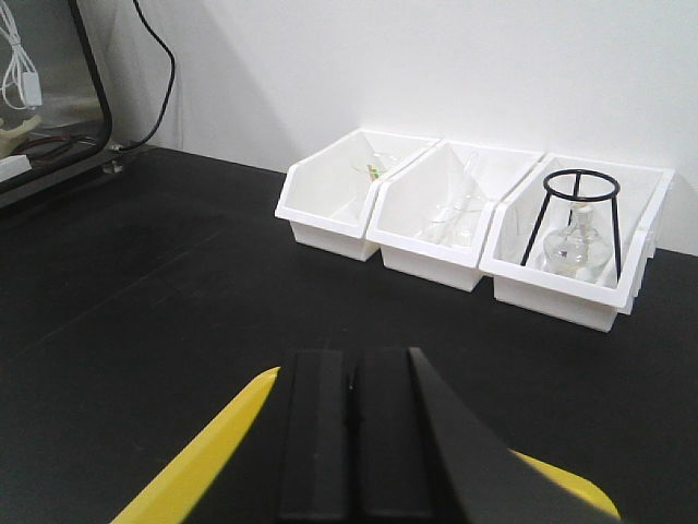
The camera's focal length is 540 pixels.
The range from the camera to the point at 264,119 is 41 inches.
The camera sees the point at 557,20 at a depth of 27 inches.
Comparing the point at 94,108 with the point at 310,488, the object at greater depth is the point at 94,108.
